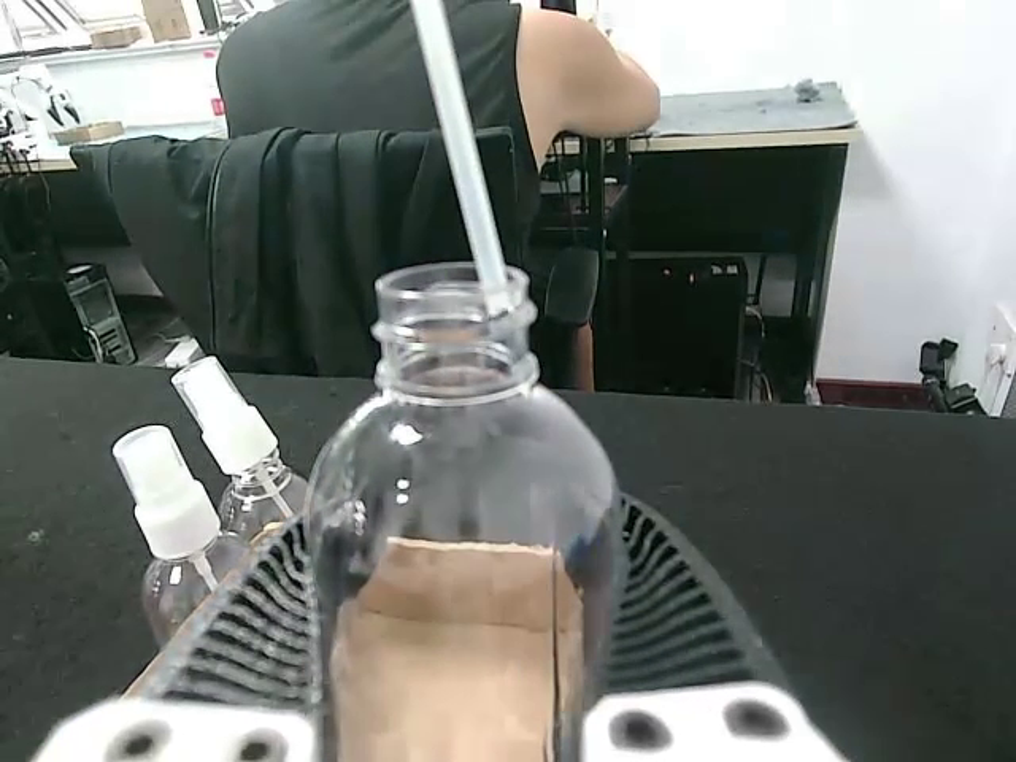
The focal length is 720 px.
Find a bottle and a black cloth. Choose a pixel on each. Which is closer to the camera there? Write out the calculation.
Bottle: at (467, 554), depth ≈ 9.5 cm
Black cloth: at (859, 527), depth ≈ 34.4 cm
Compare the depths: 9.5 < 34.4
Closer: bottle
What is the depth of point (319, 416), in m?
0.469
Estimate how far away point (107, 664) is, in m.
0.316
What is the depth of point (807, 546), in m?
0.339
